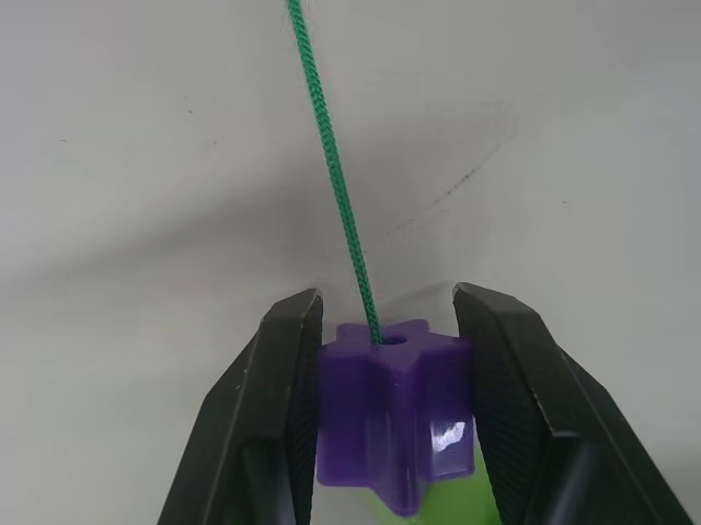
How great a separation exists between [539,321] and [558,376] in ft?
0.040

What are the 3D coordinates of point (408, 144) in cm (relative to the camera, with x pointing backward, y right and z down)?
(-10.1, 1.4, -2.7)

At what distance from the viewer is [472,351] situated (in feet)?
0.276

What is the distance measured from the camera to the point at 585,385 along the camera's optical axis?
0.209 feet

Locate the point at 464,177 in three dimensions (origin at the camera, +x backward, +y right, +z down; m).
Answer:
(-0.103, 0.027, -0.020)

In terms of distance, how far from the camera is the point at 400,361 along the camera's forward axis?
0.267 feet

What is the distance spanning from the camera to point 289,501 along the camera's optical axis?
2.53 inches

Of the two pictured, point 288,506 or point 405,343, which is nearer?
point 288,506

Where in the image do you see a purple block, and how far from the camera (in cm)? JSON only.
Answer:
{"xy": [394, 410], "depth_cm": 8.0}

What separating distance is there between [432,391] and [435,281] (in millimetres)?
32

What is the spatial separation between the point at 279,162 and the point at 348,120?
0.061 feet

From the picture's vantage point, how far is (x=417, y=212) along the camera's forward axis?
0.342 ft

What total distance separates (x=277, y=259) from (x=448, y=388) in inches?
1.96

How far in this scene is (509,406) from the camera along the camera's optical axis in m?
0.068

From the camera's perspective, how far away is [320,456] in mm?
90

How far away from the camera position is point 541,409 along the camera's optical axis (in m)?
0.060

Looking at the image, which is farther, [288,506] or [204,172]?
[204,172]
